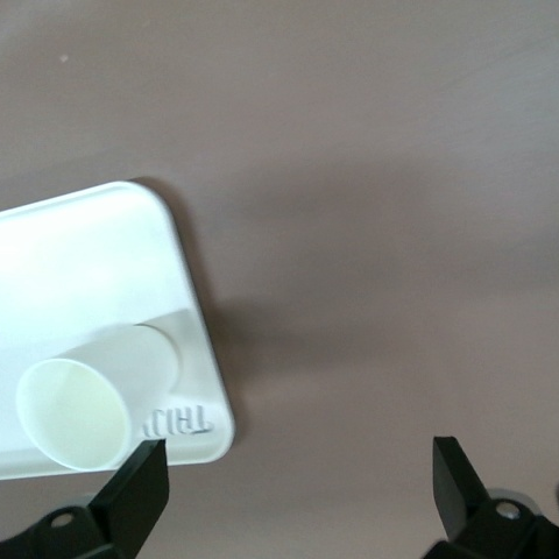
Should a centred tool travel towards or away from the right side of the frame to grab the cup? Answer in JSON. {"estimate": "away from"}
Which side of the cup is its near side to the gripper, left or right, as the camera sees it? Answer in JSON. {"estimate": "right"}
